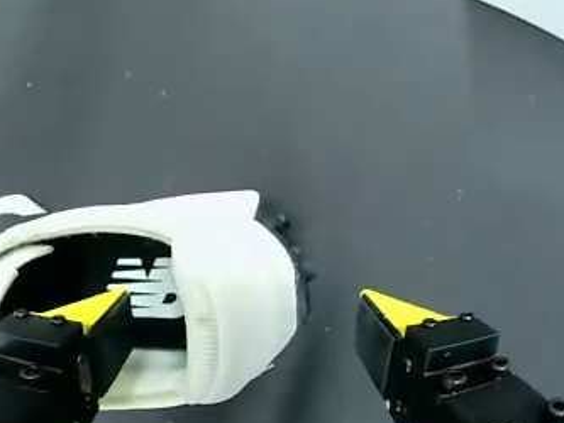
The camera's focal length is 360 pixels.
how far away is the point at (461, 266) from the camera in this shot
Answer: 19.8 cm or so.
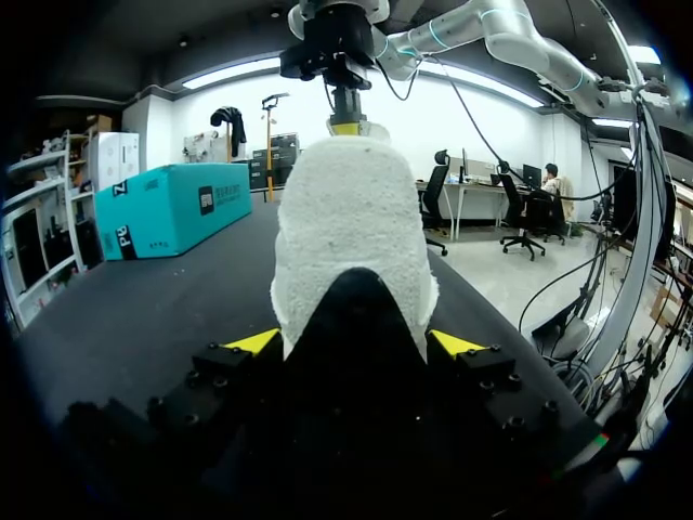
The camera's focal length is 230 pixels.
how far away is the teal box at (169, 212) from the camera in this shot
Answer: 28.2 cm or so.
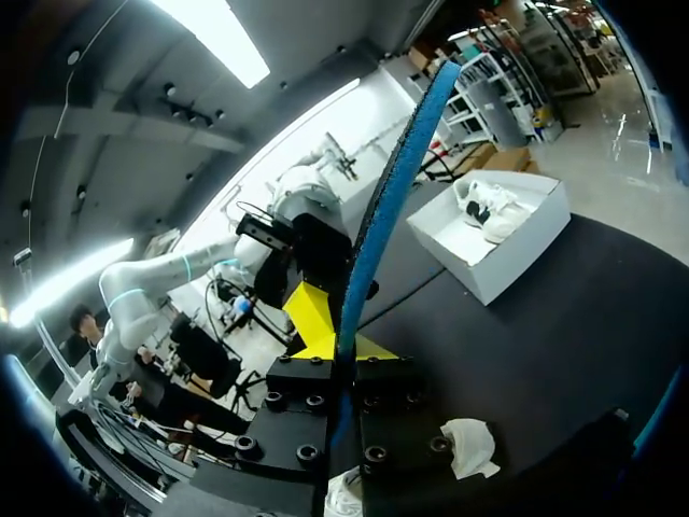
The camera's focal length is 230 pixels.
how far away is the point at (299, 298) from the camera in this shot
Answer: 13.3 cm or so.
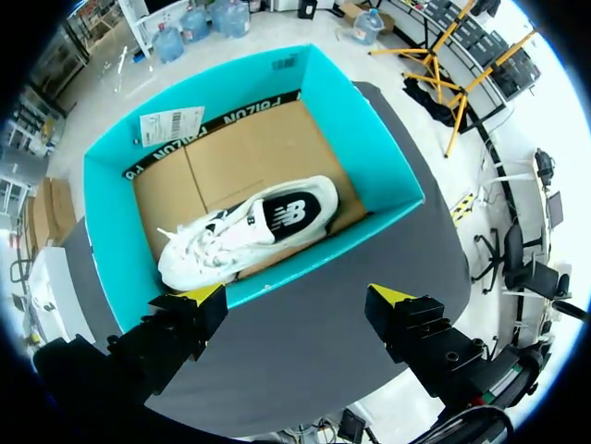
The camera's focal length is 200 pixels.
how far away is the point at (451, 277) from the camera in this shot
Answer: 35.7 cm or so.
